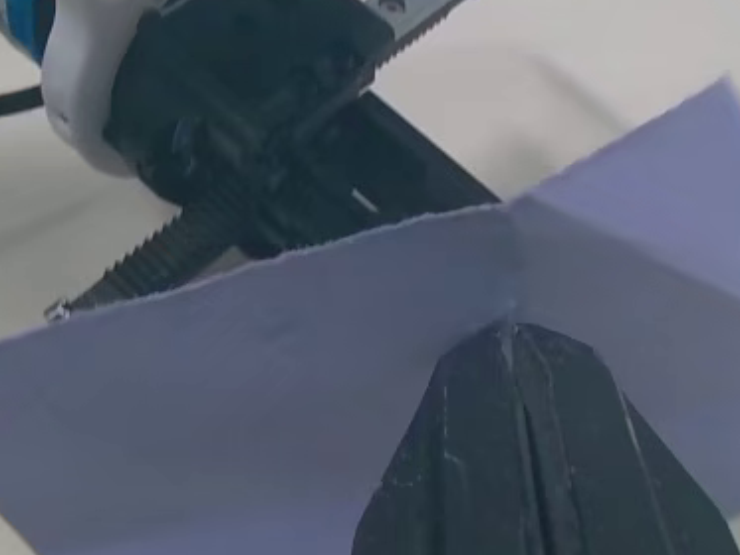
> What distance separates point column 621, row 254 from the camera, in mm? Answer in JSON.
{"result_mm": 99}
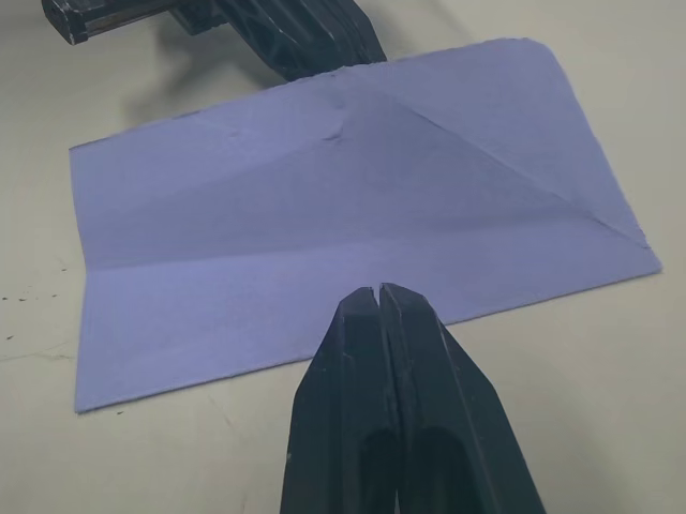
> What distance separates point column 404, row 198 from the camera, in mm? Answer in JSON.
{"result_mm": 115}
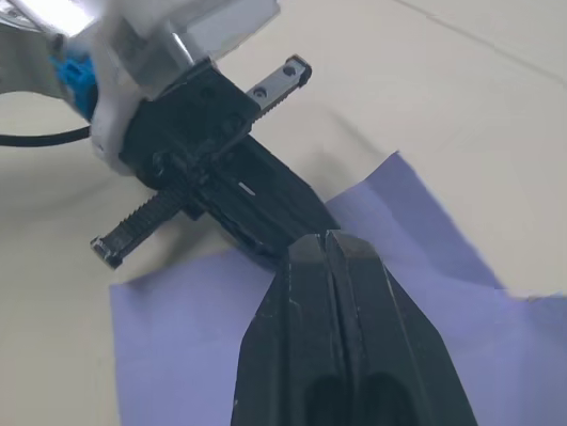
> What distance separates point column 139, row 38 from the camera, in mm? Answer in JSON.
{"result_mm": 106}
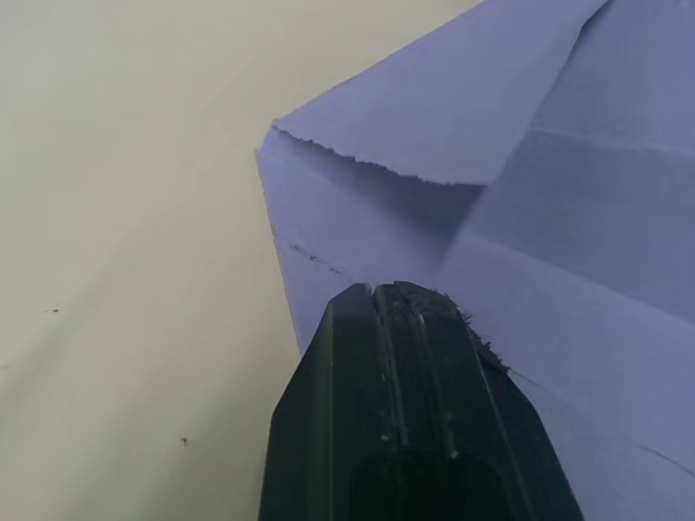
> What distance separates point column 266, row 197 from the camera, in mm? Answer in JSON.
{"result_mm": 110}
